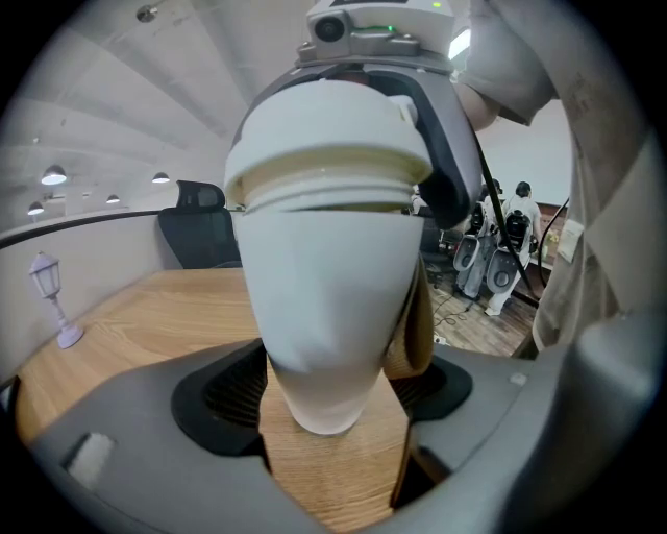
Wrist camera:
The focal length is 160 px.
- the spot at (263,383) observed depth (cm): 7
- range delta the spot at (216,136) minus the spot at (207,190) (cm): 250
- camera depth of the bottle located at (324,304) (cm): 4
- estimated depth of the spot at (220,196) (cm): 81
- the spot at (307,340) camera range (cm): 5
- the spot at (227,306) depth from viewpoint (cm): 29
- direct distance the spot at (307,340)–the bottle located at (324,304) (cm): 2
